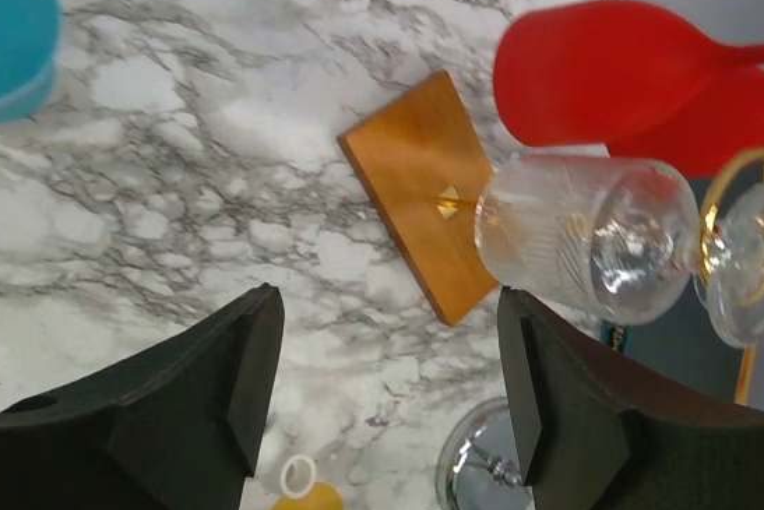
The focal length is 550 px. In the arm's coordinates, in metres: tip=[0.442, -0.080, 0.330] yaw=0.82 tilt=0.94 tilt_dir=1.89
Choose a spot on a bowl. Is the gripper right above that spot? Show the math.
Bowl: at (10, 0)
Spot straight below the gripper: (178, 227)
Gap right in the picture ~ -0.088 m
Gap up in the picture ~ 0.107 m
Picture right, in the arm's axes = (cos(yaw), sin(yaw)) = (cos(0.82), sin(0.82)) = (0.682, 0.731)
Picture up, in the arm's axes = (-sin(yaw), cos(yaw)) = (-0.731, 0.682)
Move = gap right * picture right + gap up * picture up = -0.088 * (0.682, 0.731) + 0.107 * (-0.731, 0.682) = (-0.138, 0.009) m
Goal = tip + move = (0.442, -0.080) + (-0.138, 0.009) = (0.304, -0.071) m
Length of the move = sqrt((-0.138)**2 + 0.009**2) = 0.138 m
Lined up (within 0.02 m)? 0.138 >= 0.02, so no
